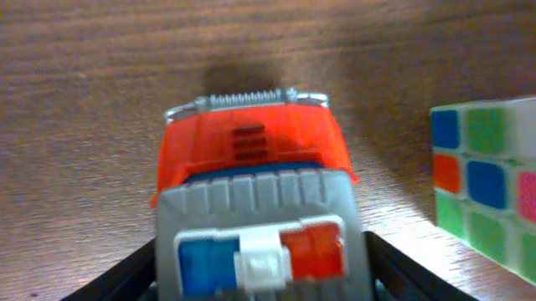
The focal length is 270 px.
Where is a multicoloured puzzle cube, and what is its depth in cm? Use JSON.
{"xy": [482, 130], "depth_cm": 9.1}
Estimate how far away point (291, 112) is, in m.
0.08
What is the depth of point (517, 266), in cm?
8.5
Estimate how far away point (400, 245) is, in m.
0.13
